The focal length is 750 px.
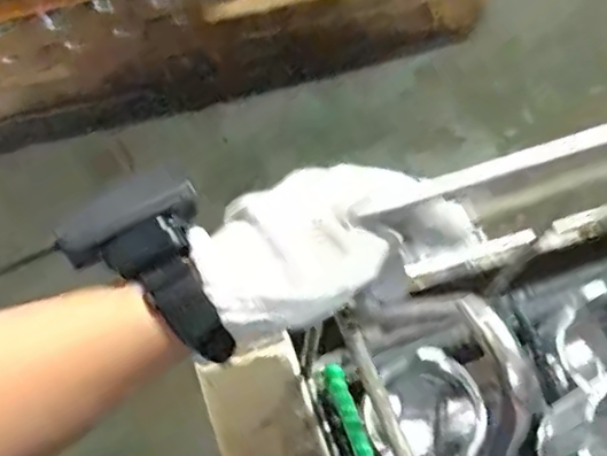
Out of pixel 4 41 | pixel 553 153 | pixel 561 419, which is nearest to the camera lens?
pixel 553 153

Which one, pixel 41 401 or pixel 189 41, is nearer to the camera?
pixel 41 401

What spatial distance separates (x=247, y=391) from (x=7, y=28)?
97.4cm

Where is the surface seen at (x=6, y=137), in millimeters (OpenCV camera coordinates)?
(-627, -187, 1574)

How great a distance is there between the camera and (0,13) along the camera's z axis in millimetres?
1299

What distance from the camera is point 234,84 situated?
1.629 metres

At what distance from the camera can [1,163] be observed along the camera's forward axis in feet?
5.326

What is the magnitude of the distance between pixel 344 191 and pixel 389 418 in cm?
12.3

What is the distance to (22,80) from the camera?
1464 millimetres

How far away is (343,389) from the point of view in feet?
1.780

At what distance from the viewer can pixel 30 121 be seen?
5.127ft

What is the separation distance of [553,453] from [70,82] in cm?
124.5

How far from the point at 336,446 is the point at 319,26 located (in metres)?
1.086

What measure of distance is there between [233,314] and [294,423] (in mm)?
292

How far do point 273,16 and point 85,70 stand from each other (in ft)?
1.253

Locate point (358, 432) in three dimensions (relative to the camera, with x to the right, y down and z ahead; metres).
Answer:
(0.040, 0.152, 0.544)

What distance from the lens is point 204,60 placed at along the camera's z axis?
1542 mm

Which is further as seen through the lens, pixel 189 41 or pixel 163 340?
pixel 189 41

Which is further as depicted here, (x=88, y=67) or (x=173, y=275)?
(x=88, y=67)

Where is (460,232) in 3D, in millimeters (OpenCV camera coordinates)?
(85, 4, 413)

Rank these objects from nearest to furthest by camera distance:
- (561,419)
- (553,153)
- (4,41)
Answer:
(553,153) → (561,419) → (4,41)

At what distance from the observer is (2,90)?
1466mm

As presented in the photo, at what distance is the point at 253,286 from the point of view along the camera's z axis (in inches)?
13.83
